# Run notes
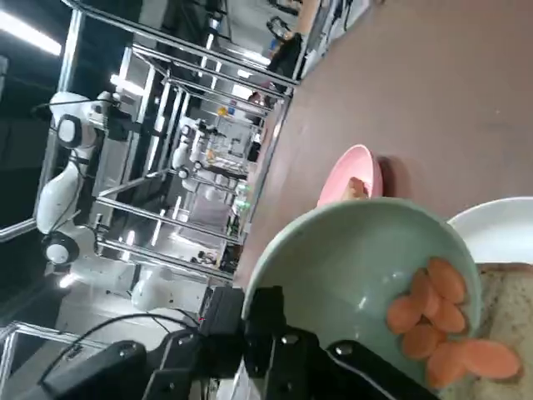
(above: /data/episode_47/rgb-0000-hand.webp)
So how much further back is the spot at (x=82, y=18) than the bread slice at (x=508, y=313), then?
around 137.2 cm
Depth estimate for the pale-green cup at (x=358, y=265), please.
around 17.0 cm
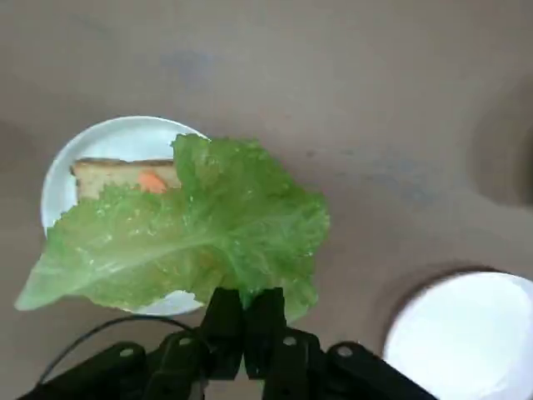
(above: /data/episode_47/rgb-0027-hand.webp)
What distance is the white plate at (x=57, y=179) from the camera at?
around 27.0 cm
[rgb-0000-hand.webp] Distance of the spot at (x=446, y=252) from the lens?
around 15.2 cm
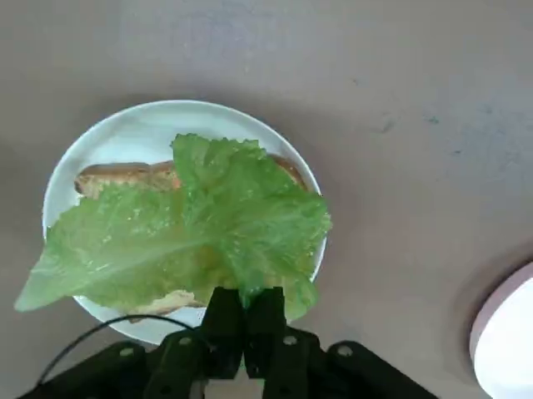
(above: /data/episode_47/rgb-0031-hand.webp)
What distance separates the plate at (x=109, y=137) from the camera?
around 19.4 cm
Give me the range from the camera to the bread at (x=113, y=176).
around 19.3 cm
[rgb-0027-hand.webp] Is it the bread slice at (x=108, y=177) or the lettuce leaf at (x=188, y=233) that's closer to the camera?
the lettuce leaf
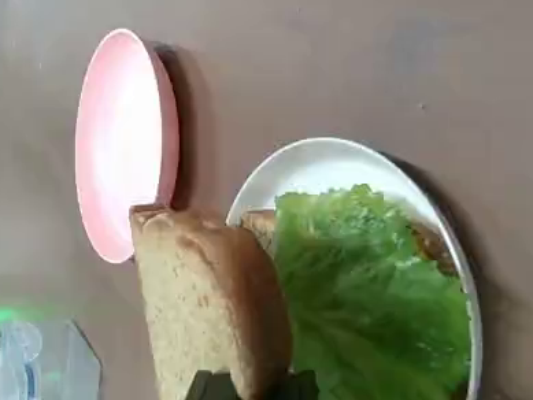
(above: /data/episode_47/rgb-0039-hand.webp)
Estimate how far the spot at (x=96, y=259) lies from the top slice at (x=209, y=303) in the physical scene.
around 47.5 cm
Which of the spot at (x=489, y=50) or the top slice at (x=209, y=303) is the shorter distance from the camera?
the top slice at (x=209, y=303)
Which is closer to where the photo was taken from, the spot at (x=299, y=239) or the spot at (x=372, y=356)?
the spot at (x=372, y=356)
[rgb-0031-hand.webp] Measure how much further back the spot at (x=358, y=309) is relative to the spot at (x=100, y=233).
around 13.9 cm
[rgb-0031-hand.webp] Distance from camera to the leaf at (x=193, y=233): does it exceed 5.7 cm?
yes
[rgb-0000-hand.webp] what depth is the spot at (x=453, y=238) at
around 14.3 cm
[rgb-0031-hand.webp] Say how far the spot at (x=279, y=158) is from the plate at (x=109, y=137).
around 10.4 cm
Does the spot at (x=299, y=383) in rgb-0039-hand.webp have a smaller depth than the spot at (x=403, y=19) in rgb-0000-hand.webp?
yes
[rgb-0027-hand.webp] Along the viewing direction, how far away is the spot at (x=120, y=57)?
around 26.6 cm
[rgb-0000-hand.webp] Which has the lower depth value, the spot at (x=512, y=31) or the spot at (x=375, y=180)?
the spot at (x=512, y=31)
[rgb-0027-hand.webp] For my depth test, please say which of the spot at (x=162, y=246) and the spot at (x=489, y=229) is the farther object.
the spot at (x=489, y=229)
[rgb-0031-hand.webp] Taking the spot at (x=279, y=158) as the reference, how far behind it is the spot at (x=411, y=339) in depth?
around 9.0 cm
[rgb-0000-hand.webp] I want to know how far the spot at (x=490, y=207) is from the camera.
around 18.8 cm
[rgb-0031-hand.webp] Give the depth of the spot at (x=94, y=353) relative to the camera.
around 26.8 cm
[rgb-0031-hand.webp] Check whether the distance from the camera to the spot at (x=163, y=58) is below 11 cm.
no
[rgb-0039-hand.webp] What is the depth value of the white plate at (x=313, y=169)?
around 28.2 cm
